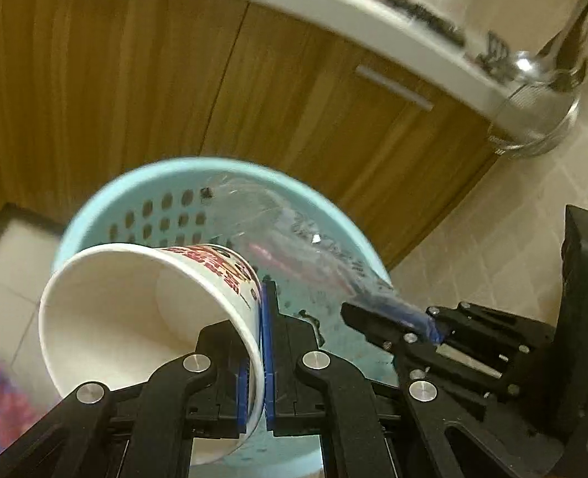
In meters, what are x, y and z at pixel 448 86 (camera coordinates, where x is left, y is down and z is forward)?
(-0.244, -0.225, 0.447)

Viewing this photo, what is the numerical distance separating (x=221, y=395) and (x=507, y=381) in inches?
5.17

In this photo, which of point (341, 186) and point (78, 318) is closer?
point (78, 318)

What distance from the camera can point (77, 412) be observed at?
5.6 cm

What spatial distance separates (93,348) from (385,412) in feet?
0.340

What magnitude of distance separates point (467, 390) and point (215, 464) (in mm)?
136

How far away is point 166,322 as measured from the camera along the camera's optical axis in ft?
0.470

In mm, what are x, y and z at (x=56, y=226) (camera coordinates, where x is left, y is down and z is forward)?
(707, -25, 840)

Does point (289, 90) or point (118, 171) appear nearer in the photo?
point (289, 90)

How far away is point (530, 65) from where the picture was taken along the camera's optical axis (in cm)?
36.7

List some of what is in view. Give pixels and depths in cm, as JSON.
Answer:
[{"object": "paper cup", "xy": [148, 315], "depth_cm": 13.5}, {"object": "blue basket", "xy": [170, 199], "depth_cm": 29.6}]

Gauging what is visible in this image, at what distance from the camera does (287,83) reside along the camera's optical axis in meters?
0.476

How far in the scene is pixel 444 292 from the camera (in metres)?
0.627

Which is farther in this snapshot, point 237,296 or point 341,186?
point 341,186

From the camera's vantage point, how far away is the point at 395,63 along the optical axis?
0.437 m

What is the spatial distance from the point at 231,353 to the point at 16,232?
40.99 inches

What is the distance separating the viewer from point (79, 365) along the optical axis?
100 millimetres

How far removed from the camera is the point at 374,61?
43.8 cm
